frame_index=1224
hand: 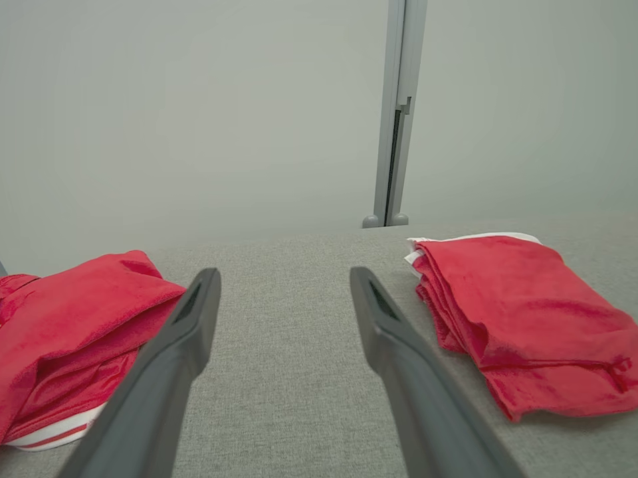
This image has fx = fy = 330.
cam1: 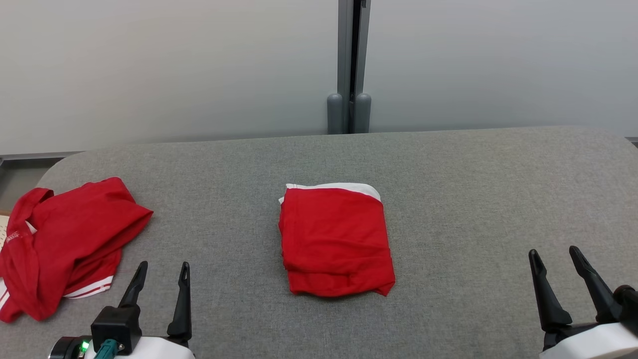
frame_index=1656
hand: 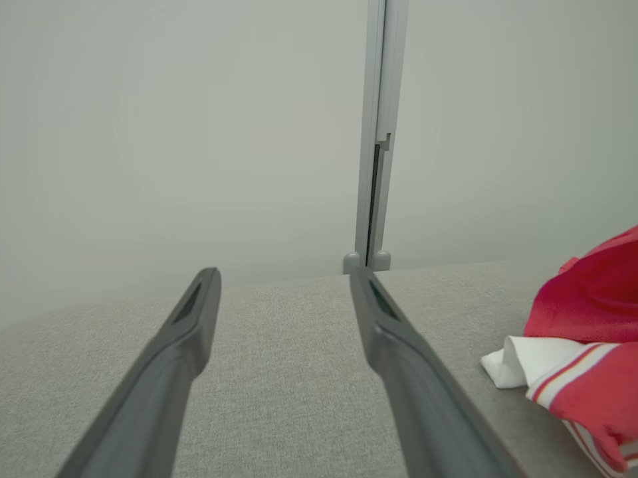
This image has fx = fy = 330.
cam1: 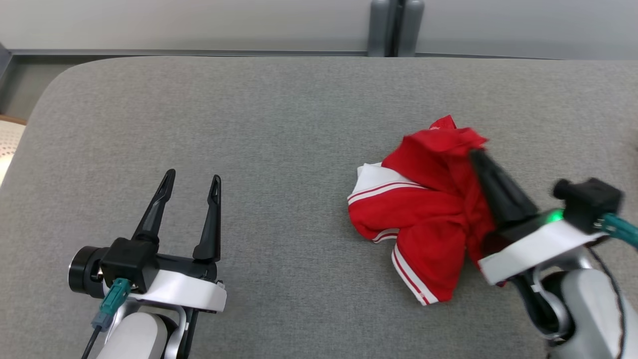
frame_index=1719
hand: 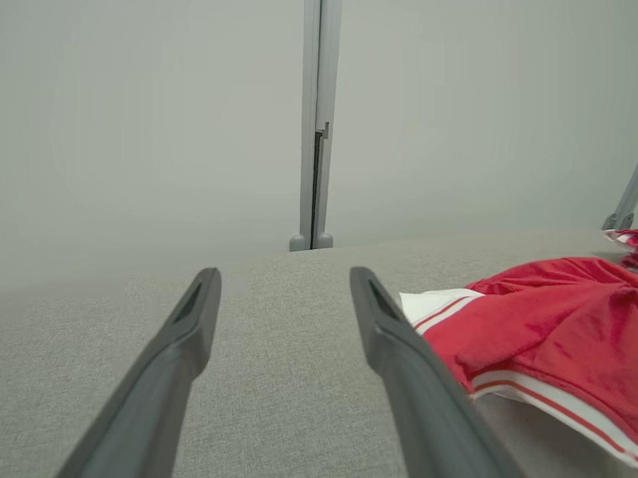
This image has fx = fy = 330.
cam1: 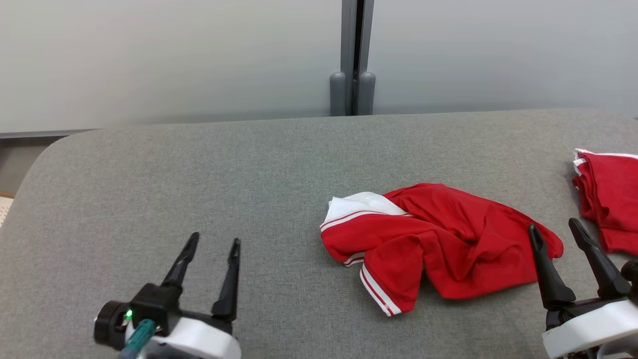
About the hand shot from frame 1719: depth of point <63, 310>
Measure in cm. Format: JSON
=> {"value_cm": 33.5}
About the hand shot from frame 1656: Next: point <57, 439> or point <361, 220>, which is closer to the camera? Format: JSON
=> {"value": "point <57, 439>"}
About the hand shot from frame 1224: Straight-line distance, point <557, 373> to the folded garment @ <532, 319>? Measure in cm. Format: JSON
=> {"value_cm": 3.5}
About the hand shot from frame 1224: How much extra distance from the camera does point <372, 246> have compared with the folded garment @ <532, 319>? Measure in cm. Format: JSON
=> {"value_cm": 20.3}
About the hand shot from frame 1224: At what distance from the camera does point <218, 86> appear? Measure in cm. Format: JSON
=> {"value_cm": 64.6}
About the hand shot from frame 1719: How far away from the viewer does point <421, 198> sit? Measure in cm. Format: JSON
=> {"value_cm": 87.1}
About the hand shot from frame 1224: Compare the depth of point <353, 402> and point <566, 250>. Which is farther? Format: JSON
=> {"value": "point <566, 250>"}
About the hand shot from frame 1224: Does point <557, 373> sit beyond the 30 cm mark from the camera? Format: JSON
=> {"value": false}
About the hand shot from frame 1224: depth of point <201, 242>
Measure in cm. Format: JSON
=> {"value_cm": 79.1}
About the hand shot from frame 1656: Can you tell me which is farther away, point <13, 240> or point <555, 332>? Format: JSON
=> {"value": "point <13, 240>"}
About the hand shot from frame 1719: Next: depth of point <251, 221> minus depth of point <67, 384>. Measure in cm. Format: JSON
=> {"value_cm": 52.6}
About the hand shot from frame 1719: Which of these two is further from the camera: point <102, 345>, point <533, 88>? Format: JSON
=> {"value": "point <533, 88>"}
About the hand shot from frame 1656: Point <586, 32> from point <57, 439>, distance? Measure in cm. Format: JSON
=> {"value_cm": 101.0}
